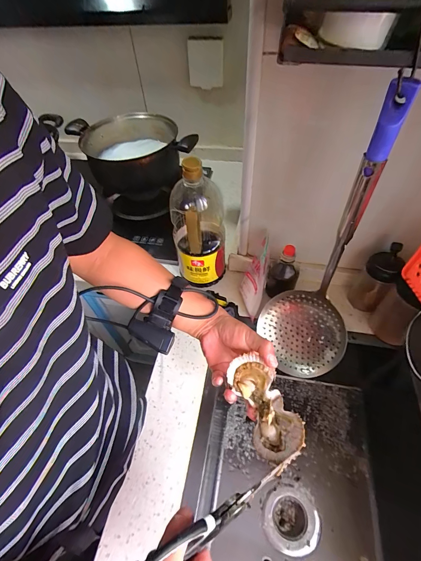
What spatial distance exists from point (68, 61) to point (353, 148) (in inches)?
38.07

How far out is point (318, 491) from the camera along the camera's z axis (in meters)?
0.59

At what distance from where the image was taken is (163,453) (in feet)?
1.51

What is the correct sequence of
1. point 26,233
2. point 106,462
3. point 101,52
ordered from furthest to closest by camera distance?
point 101,52, point 106,462, point 26,233

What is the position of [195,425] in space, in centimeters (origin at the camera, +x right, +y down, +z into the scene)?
(-2.6, 25.1, 48.9)

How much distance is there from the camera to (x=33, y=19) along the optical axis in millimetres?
730

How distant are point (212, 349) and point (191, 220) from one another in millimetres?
234

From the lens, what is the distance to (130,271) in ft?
1.34

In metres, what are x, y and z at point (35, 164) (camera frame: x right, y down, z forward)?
(-0.152, -0.101, 0.245)

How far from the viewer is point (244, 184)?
0.53m

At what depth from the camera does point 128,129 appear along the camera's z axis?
0.80m

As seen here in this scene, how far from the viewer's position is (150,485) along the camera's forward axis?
17.24 inches

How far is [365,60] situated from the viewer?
0.24m

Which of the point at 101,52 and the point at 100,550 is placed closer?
the point at 100,550

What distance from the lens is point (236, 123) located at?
0.88 metres

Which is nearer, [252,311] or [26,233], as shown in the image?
[26,233]

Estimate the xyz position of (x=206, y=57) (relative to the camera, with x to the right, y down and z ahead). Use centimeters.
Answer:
(-1.0, -59.6, 75.7)

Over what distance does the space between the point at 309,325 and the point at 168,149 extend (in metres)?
0.54

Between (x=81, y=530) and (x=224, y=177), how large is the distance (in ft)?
2.86

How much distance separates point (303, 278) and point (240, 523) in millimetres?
533

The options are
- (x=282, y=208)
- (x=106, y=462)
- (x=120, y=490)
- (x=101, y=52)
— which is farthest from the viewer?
(x=101, y=52)

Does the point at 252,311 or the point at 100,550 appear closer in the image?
the point at 100,550

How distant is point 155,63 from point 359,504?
118.1 centimetres
